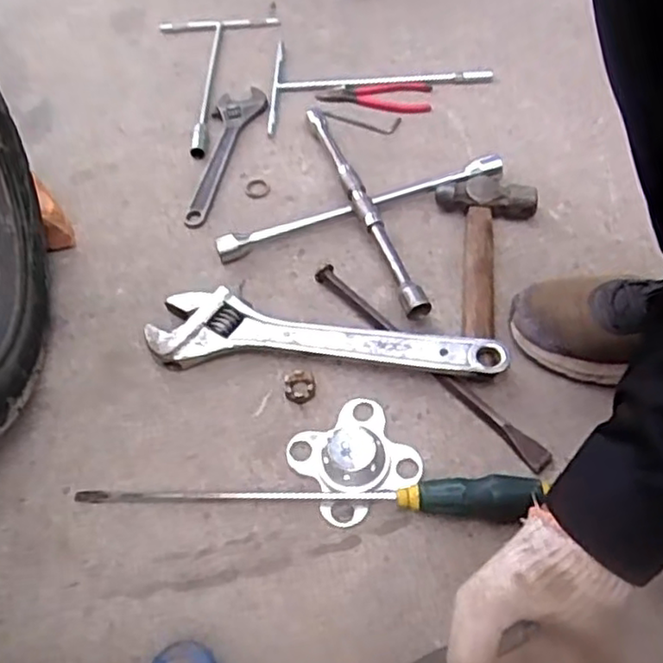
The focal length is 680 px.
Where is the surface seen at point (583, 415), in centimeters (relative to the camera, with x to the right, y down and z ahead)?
(22.5, 7.5, 61.3)

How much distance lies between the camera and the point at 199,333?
68.2 centimetres

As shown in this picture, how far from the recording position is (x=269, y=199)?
2.654 feet

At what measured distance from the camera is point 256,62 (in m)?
0.94

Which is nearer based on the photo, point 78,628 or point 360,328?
point 78,628

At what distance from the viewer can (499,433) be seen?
62.6cm

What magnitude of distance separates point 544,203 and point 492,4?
419mm

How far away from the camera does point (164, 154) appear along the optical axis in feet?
2.85

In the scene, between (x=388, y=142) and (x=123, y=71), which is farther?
(x=123, y=71)

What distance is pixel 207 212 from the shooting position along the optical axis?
79.7 cm

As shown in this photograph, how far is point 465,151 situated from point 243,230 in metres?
0.29

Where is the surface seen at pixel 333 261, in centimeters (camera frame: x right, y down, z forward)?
(0.2, -7.7, 74.9)

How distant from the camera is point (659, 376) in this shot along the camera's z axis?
393mm

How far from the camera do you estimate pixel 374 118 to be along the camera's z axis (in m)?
0.87

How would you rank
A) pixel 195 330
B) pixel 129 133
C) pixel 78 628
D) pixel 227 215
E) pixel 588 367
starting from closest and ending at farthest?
pixel 78 628 < pixel 588 367 < pixel 195 330 < pixel 227 215 < pixel 129 133

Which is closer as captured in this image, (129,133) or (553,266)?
(553,266)

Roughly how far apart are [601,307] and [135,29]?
0.82m

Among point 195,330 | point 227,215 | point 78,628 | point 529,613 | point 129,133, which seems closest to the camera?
point 529,613

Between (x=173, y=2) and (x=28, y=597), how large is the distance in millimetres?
847

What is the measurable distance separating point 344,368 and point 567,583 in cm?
32.2

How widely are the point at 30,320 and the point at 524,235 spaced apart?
52.8 centimetres

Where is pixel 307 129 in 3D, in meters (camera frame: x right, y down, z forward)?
(-0.030, -0.256, 0.863)

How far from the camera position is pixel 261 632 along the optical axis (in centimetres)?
55.9
